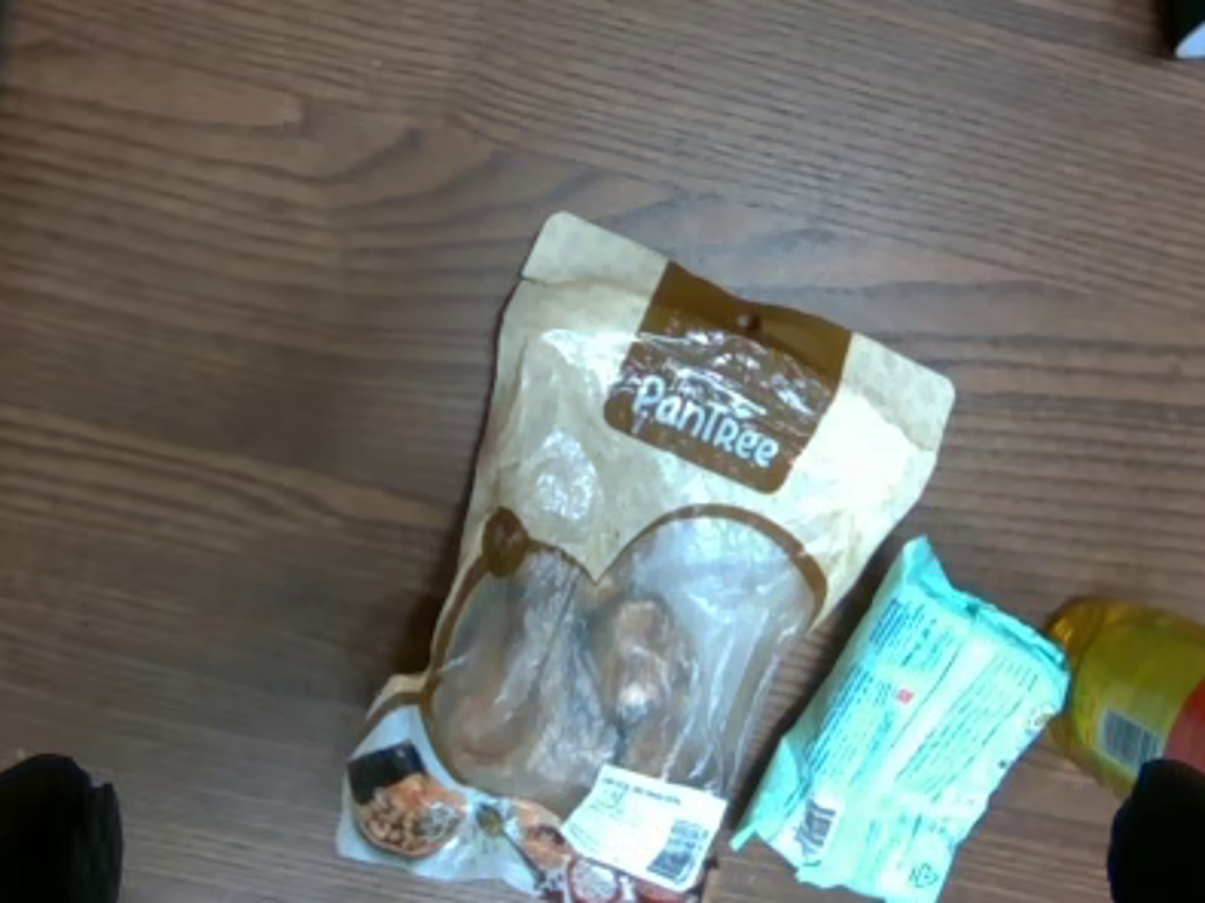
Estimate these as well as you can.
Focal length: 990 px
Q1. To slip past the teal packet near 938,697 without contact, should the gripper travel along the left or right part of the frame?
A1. left

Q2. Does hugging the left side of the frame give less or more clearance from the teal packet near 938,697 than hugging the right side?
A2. more

